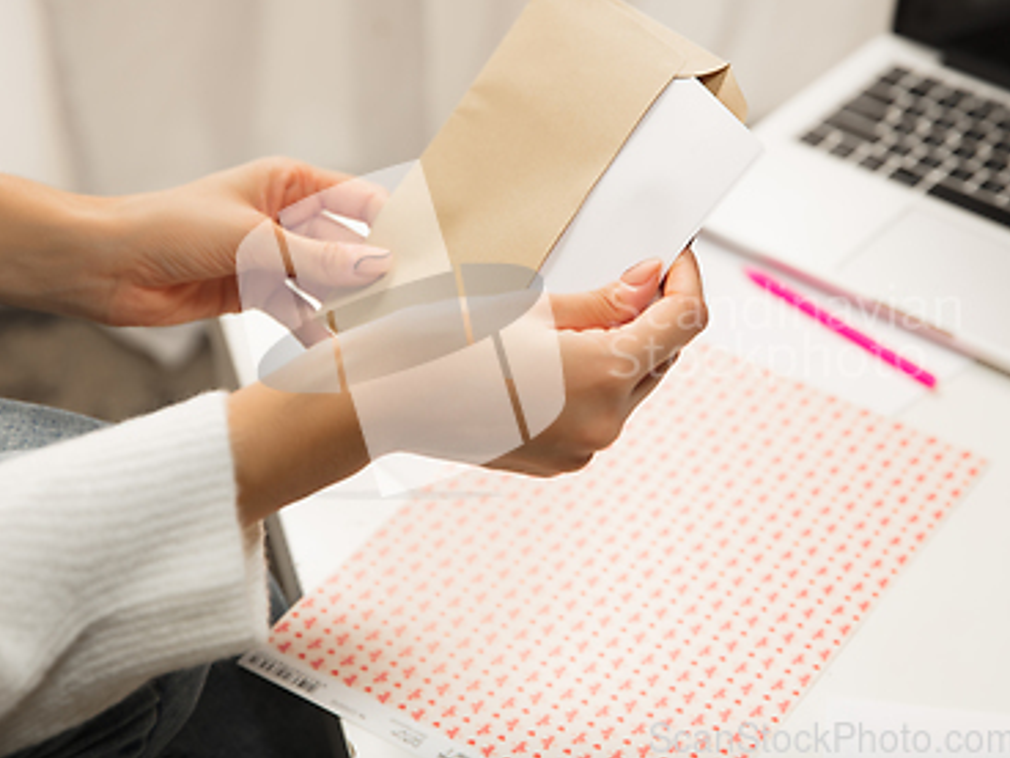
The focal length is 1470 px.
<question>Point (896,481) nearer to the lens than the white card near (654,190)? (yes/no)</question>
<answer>No.</answer>
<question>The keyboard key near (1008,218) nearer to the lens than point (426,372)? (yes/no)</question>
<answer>No.</answer>
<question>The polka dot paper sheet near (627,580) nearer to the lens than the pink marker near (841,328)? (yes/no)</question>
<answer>Yes.</answer>
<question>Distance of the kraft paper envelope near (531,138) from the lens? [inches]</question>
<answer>24.9</answer>
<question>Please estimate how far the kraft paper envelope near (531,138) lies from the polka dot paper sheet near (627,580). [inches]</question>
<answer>7.9</answer>
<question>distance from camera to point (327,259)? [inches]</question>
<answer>25.6</answer>
